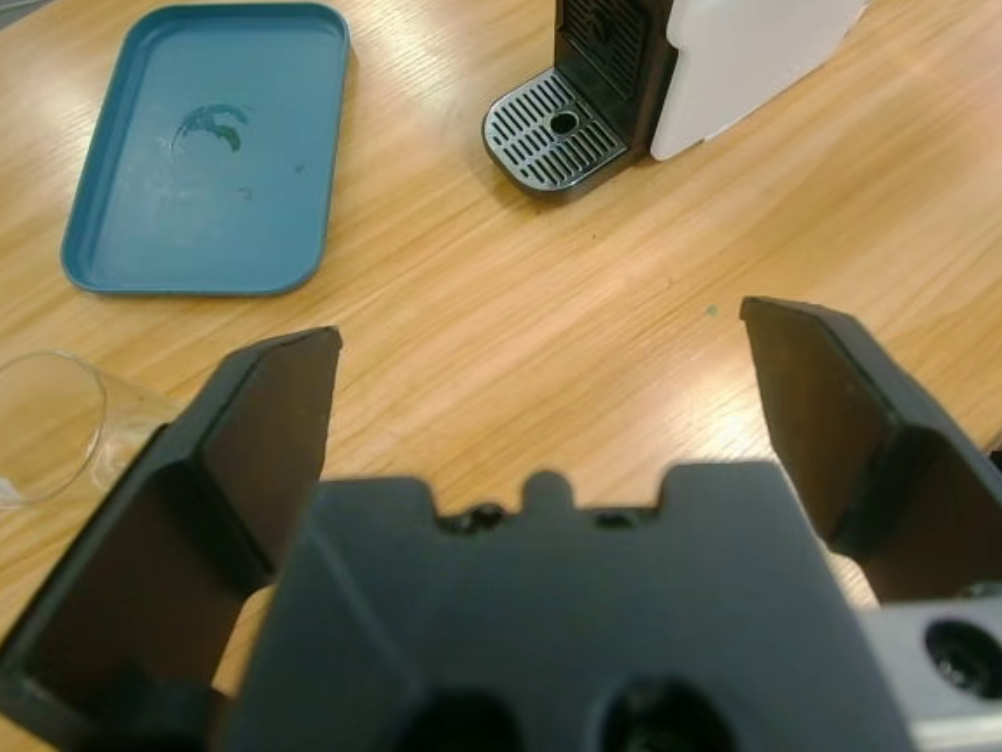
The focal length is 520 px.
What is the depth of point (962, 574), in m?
0.065
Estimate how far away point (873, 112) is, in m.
0.383
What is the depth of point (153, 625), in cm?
6.7
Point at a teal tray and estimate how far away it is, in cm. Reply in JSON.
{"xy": [210, 149], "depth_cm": 36.6}
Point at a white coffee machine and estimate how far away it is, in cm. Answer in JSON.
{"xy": [751, 9], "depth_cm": 27.1}
